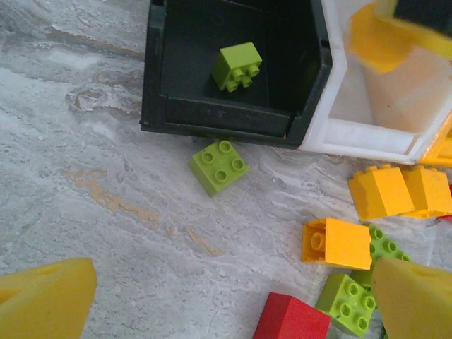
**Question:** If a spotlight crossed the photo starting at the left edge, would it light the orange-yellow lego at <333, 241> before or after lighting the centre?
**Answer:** after

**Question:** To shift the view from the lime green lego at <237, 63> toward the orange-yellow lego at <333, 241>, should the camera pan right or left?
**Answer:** right

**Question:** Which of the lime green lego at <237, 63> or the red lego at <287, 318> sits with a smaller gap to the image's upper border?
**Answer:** the lime green lego

